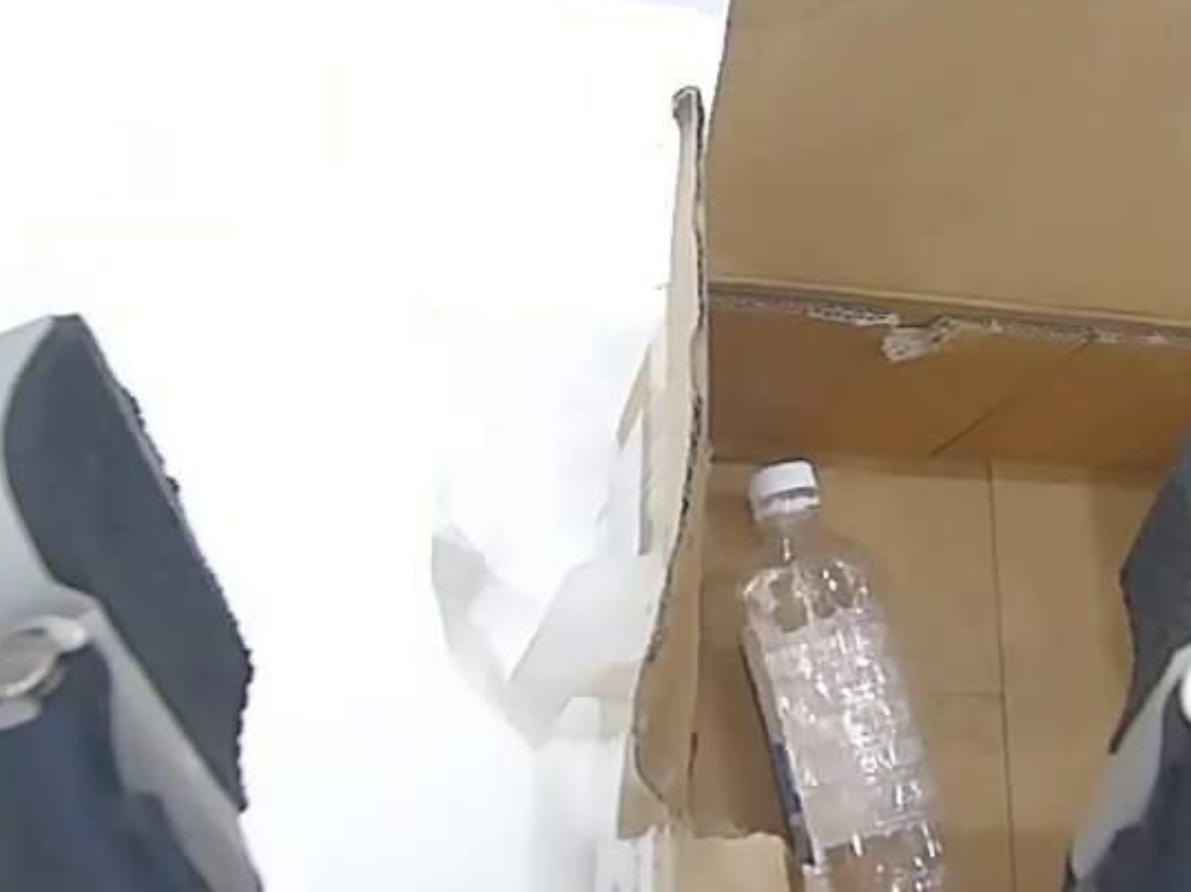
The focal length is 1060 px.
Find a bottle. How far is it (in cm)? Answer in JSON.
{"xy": [842, 700], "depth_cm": 41.8}
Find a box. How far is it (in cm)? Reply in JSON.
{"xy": [1119, 213], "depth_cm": 35.3}
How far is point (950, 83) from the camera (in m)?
0.323
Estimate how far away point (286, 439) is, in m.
0.467
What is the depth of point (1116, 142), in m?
0.339
